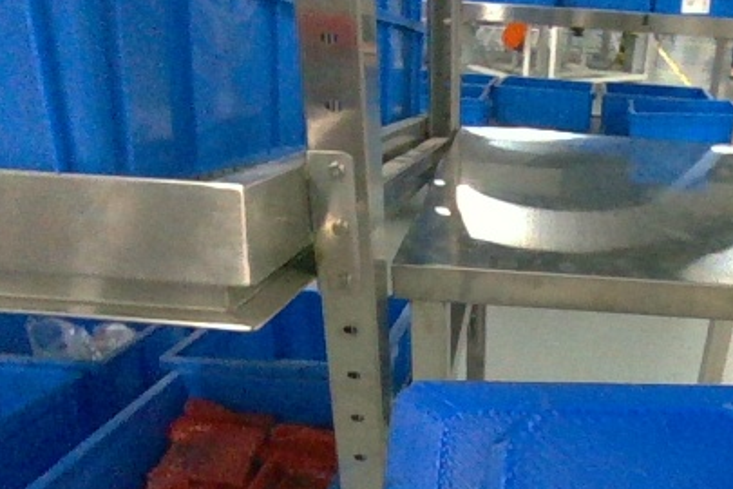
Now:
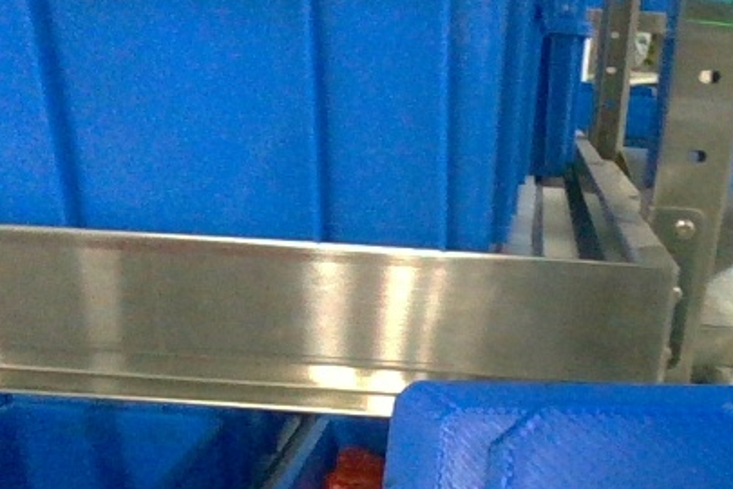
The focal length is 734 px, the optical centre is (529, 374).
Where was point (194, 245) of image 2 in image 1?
out of view
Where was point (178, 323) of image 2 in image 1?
out of view
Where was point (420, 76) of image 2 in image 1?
[15, 23]
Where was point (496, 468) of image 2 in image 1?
moved
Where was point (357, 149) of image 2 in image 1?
out of view
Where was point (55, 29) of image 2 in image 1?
out of view
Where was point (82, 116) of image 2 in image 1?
out of view
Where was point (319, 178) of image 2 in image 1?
out of view
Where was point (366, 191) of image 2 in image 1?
out of view
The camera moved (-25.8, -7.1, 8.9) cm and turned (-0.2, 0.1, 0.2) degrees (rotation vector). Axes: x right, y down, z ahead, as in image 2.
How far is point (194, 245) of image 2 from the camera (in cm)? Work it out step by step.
Same point in image 1: out of view, so can't triangulate
Depth: about 36.8 cm
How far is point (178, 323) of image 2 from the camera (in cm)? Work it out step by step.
Same point in image 1: out of view, so can't triangulate
Depth: about 38.9 cm
